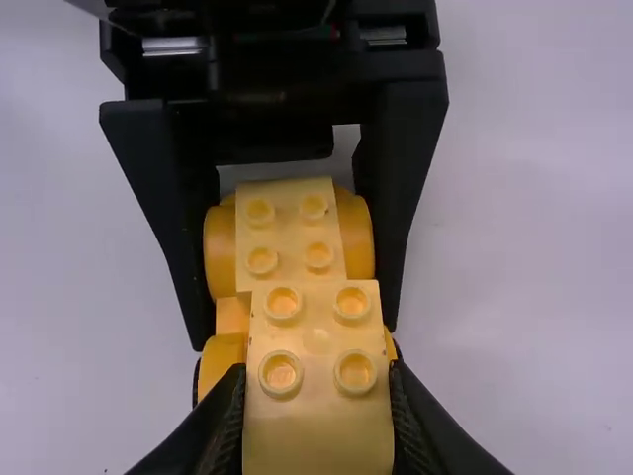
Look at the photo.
Q1. Please tell me the depth of the four-stud yellow block at <318, 387> as seen from the camera. (in centimeters) Digits only.
A1. 8.5

